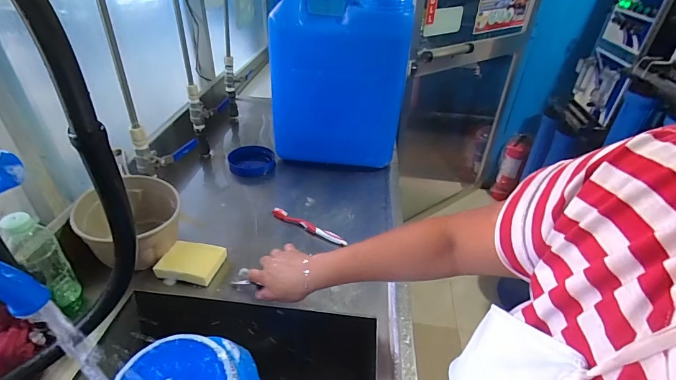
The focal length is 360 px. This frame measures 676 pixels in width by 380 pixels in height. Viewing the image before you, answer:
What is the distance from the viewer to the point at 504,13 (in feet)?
5.651

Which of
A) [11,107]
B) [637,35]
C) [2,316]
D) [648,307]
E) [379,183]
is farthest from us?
[637,35]

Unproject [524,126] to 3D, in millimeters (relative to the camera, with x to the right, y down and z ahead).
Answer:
(1138, -385, 2171)

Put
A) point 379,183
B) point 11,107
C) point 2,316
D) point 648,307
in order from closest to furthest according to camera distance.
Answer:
1. point 648,307
2. point 2,316
3. point 11,107
4. point 379,183

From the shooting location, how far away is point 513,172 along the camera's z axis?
2.286 m

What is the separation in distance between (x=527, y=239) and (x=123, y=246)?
40.8 centimetres

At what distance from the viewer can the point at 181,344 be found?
376 millimetres

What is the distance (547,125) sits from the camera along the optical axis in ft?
6.334

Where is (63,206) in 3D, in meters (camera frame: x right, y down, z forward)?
(-0.537, 0.032, 0.695)

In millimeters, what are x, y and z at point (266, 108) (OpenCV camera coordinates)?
(-277, -313, 1374)

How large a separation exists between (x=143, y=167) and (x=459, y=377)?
0.654 m

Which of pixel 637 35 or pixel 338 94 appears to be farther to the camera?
pixel 637 35

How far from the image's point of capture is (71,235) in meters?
0.594

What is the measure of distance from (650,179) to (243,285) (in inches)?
22.62

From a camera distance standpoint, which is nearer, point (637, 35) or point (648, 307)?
point (648, 307)

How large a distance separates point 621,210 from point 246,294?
0.552 metres

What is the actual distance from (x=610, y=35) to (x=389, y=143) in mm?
1464

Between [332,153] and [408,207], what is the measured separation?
1489mm

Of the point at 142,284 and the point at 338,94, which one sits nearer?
the point at 142,284

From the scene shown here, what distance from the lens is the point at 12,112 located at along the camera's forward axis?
0.604 meters

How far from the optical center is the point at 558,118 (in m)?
1.911

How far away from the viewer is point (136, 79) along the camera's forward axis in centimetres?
115.5

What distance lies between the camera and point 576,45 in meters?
1.889
